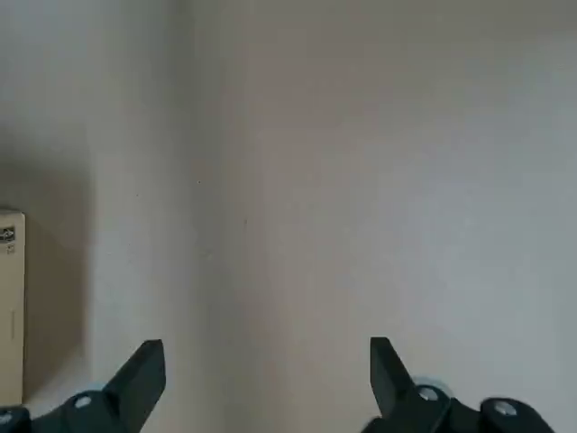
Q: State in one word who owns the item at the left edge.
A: Unknown
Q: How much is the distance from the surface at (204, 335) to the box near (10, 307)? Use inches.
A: 11.4 inches.
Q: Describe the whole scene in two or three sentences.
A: A plain, pale grey surface with soft shadows and a few tiny specks fills most of the view. A cream-coloured box with small dark markings is partly visible at the left edge, casting a shadow beside it. Two black gripper fingers with metal screws reach in from the bottom, with nothing held between them.
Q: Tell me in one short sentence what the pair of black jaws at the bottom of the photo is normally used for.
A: They are normally used for gripping and holding objects.
